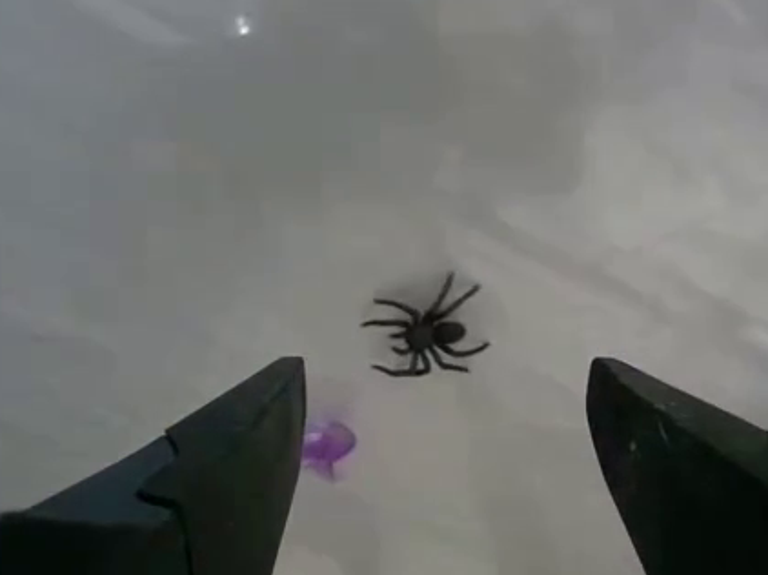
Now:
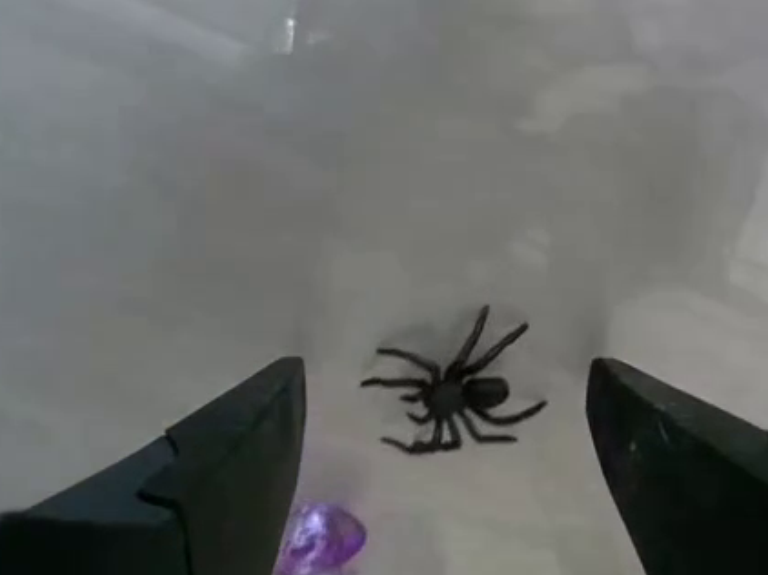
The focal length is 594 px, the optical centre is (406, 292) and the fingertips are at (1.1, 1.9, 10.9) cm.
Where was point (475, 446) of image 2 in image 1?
[440, 372]
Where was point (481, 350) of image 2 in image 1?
[448, 301]
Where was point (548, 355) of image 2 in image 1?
[493, 308]
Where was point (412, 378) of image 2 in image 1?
[399, 319]
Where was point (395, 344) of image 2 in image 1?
[387, 296]
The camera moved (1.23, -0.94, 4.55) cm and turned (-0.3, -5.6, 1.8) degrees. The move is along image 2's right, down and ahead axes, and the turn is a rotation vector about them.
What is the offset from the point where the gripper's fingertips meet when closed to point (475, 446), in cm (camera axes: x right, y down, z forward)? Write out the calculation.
Same point in image 1: (440, 372)
Lens distortion: small
With the camera's turn undone = (440, 372) rotated by (0.3, 5.6, -1.8) degrees = (501, 368)
Parallax in y = 368 − 446 = -78 px
Pixels from centre = 368 − 292 = 76 px
Depth = (focal length × move down − pixels from centre × move ahead) / parallax = (594 × (-0.94) − 76 × 4.55) / (-78) = (-558.36 − 345.8) / (-78) = -904.16 / (-78) = 11.6 cm
Right of the camera = (x − centre x) × depth / focal length = (475 − 406) × 11.6 / 594 = 1.3 cm
Down from the camera = (y − centre y) × depth / focal length = (446 − 292) × 11.6 / 594 = 3.0 cm
Offset = (right, down, depth) − fingertips = (1.3, 3.0, 11.6) − (1.1, 1.9, 10.9) = (0.2, 1.1, 0.7) cm
Would the fingertips close on that exact spot? maybe
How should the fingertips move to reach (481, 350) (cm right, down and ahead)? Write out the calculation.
Same point in image 1: (448, 301)
Lens distortion: small
With the camera's turn undone = (448, 301) rotated by (0.3, 5.6, -1.8) degrees = (507, 296)
Parallax in y = 296 − 350 = -54 px
Pixels from centre = 296 − 292 = 4 px
Depth = (focal length × move down − pixels from centre × move ahead) / parallax = (594 × (-0.94) − 4 × 4.55) / (-54) = (-558.36 − 18.2) / (-54) = -576.56 / (-54) = 10.7 cm
Right of the camera = (x − centre x) × depth / focal length = (481 − 406) × 10.7 / 594 = 1.4 cm
Down from the camera = (y − centre y) × depth / focal length = (350 − 292) × 10.7 / 594 = 1.0 cm
Offset = (right, down, depth) − fingertips = (1.4, 1.0, 10.7) − (1.1, 1.9, 10.9) = (0.3, -0.9, -0.2) cm
Would the fingertips close on that exact spot? yes
